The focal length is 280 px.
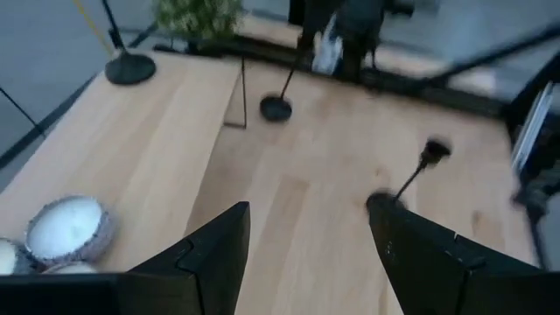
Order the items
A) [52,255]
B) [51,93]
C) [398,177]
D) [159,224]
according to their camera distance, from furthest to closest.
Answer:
[51,93] → [398,177] → [159,224] → [52,255]

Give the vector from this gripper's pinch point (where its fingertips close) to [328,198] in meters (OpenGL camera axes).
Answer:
(0.068, -0.045, -0.368)

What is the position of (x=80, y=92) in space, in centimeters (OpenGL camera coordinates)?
(-125.9, 42.5, -175.3)

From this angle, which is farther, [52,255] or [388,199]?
[388,199]

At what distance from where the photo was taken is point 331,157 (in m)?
0.528

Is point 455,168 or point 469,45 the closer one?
point 455,168

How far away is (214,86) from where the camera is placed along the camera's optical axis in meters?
0.406

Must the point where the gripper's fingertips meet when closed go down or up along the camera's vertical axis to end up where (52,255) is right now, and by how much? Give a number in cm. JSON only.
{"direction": "down", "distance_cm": 5.7}

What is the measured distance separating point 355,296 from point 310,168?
218mm

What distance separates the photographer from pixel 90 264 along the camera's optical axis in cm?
24.8

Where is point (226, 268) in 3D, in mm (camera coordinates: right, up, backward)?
(-15, -29, -76)

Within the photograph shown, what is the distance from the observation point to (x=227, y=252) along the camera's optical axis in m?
0.076

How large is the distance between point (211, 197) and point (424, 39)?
96.31 inches

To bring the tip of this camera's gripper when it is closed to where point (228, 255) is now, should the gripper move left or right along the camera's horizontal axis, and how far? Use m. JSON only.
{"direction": "left", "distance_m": 0.025}

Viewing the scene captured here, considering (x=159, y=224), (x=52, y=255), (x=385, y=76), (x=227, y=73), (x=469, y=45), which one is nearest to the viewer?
(x=52, y=255)

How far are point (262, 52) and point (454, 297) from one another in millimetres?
686

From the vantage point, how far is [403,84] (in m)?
0.627

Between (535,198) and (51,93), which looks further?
(51,93)

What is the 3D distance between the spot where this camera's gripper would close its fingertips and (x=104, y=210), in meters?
0.227

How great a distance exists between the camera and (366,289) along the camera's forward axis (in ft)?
1.303

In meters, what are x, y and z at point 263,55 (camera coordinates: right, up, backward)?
(-0.044, 0.250, -0.675)

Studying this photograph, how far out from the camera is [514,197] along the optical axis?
0.501 metres

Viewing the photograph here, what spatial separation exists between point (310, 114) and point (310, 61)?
15.9 centimetres

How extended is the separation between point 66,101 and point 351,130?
6.112 feet

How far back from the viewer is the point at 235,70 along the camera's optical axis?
43.0 cm

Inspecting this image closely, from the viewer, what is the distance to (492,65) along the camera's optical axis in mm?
533

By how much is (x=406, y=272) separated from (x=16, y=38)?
2.887 meters
